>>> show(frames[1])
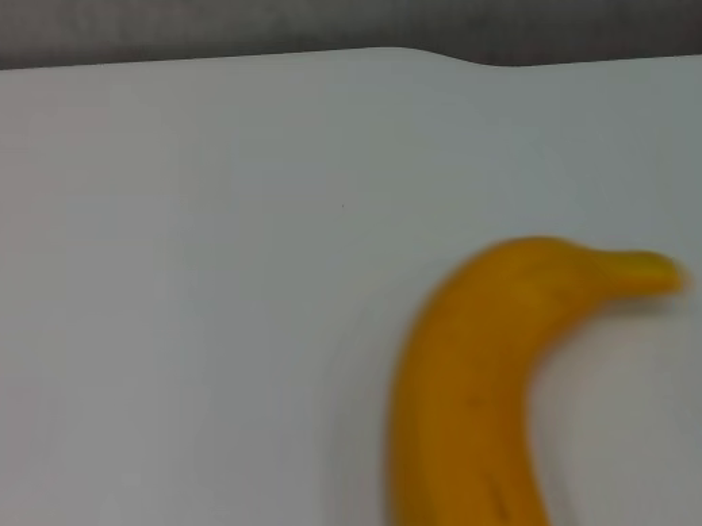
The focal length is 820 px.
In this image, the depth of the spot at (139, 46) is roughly 15 inches.
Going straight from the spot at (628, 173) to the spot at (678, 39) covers 5 inches.
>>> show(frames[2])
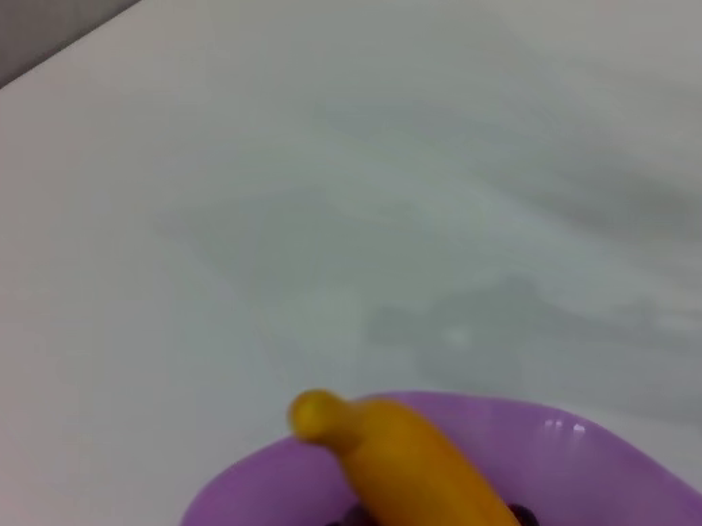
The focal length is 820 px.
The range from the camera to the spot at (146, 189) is 18 inches.
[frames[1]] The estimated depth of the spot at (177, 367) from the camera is 10 inches.
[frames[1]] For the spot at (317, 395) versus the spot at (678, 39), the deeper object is the spot at (678, 39).
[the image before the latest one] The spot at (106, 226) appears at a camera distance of 12 inches.
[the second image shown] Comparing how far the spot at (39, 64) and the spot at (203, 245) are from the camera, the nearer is the spot at (203, 245).
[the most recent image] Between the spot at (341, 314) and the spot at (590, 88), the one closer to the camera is the spot at (341, 314).
